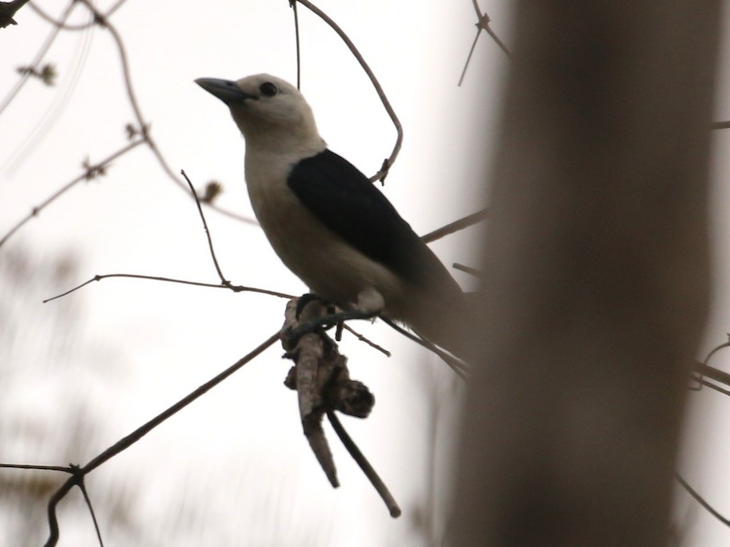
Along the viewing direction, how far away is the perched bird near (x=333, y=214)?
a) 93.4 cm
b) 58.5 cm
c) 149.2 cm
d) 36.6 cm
a
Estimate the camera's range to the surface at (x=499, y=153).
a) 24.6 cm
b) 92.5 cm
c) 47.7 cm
c
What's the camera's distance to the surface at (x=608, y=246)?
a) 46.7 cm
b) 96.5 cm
a
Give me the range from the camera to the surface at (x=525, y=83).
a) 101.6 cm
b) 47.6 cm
b
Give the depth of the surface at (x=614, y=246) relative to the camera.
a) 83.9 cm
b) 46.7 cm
b
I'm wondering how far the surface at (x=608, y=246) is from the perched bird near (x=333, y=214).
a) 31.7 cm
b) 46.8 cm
b
